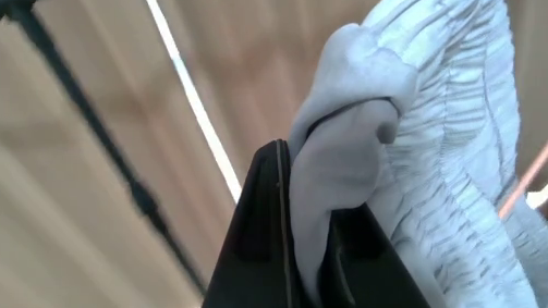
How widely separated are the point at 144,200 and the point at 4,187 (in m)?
0.441

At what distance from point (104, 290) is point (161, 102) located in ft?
1.908

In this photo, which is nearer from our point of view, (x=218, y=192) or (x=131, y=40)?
(x=131, y=40)

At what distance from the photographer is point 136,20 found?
2.053 feet

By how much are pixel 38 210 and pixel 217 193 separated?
1.332ft

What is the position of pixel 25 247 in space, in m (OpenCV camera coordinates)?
(-0.599, 0.225, 0.817)

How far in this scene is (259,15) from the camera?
679 mm

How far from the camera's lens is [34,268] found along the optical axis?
0.850 m

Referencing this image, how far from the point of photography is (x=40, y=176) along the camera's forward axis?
740mm

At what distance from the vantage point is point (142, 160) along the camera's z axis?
2.497 ft

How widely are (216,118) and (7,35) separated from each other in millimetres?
391

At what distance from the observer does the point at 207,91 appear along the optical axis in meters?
0.722

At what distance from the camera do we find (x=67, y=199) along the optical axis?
2.559ft

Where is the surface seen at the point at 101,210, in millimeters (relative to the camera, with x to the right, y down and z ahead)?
(-410, 135, 820)

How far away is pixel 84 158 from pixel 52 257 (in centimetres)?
30.7

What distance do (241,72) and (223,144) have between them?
166 millimetres

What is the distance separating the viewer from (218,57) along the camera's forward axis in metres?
0.697

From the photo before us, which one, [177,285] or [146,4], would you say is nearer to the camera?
[146,4]

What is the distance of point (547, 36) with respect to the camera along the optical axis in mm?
813

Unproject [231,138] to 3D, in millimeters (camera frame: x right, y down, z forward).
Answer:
(-97, -34, 789)
